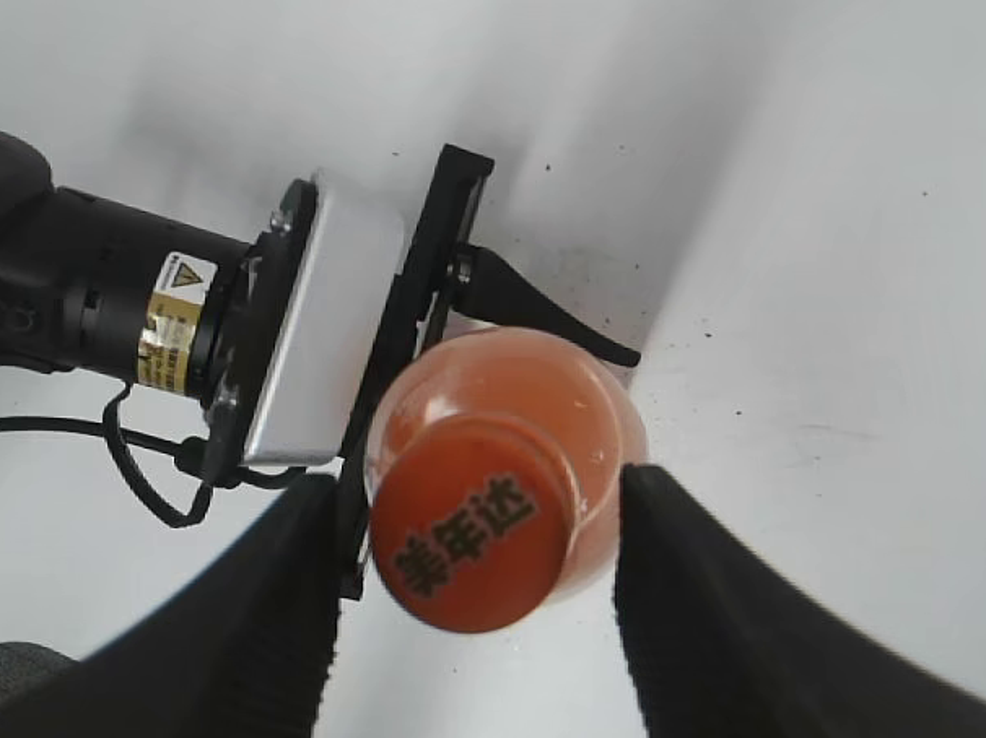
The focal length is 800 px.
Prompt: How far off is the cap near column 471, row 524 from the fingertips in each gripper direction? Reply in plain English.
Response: About 1 mm to the left, 8 mm up and 10 mm back.

